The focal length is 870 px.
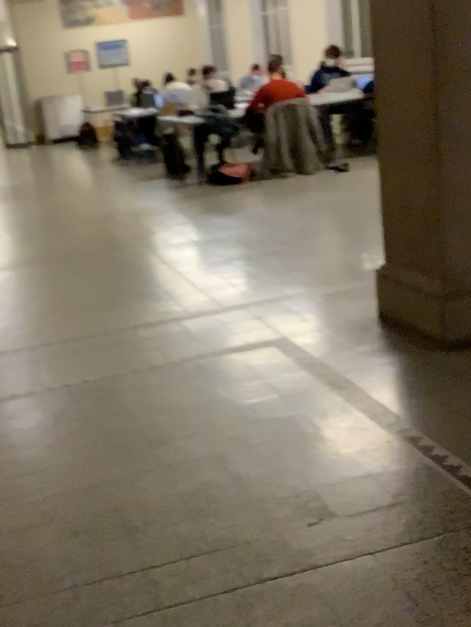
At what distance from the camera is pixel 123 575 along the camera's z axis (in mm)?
2439

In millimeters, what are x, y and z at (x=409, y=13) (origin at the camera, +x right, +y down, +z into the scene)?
(720, -1248, 3668)

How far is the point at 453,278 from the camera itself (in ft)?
12.8

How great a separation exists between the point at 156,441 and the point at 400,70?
1.89 m

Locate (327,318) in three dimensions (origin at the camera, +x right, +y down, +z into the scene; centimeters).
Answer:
(46, 3, 447)

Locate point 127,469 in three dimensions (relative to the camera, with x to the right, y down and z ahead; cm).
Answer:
(-38, 55, 308)

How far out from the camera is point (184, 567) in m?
2.45

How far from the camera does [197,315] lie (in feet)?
15.7

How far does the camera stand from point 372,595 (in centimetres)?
226

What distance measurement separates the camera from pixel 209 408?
355cm

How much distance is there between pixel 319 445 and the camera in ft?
10.2

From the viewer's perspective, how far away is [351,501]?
272 cm

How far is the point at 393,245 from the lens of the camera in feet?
13.9
